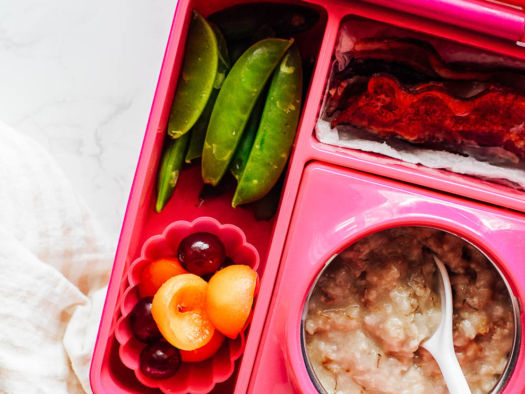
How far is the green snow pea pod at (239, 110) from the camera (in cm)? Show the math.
Edge pixels: (277, 38), (202, 179)
Physical span ≈ 6.8 cm
Span in pixels = √((277 − 202)² + (179 − 38)²) = 160 px
Focal length ≈ 1700 px
Depth = focal length × physical span / span in pixels = 1700 × 6.8 / 160 = 72.2 cm
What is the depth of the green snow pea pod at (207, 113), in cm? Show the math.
Edge pixels: (217, 26), (191, 163)
Physical span ≈ 5.9 cm
Span in pixels = √((217 − 191)² + (163 − 26)²) = 139 px
Depth = focal length × physical span / span in pixels = 1700 × 5.9 / 139 = 72.2 cm
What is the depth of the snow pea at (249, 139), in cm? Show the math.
Edge pixels: (266, 90), (232, 174)
Physical span ≈ 3.9 cm
Span in pixels = √((266 − 232)² + (174 − 90)²) = 91 px
Depth = focal length × physical span / span in pixels = 1700 × 3.9 / 91 = 72.9 cm
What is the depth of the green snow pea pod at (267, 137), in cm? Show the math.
Edge pixels: (297, 45), (244, 204)
Physical span ≈ 7.1 cm
Span in pixels = √((297 − 244)² + (204 − 45)²) = 168 px
Depth = focal length × physical span / span in pixels = 1700 × 7.1 / 168 = 71.8 cm
